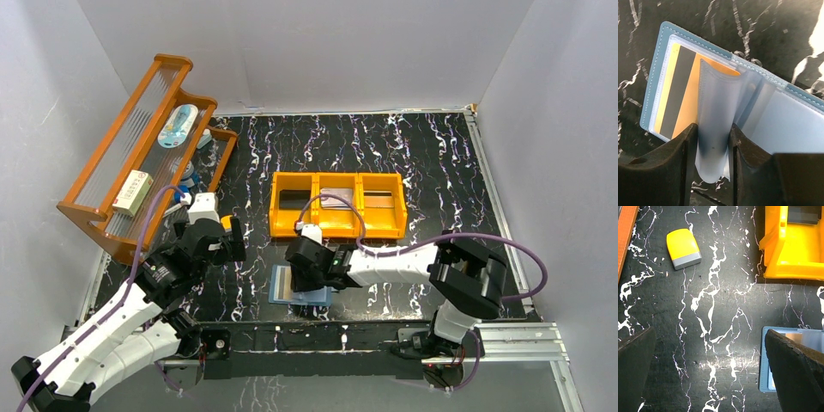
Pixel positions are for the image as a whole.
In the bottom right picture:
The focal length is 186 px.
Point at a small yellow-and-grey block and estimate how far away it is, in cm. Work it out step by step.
Pixel: (683, 248)
Edge pixels: (677, 229), (689, 266)
Span in the image = √((689 − 677)² + (266 − 229)²) = 39 px
Actual span ≈ 5.6 cm
Depth = focal length × actual span ÷ span in the image = 186 × 5.6 ÷ 39 = 26.7 cm
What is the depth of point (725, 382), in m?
0.290
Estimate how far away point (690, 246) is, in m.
0.270
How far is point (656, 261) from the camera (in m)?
0.286
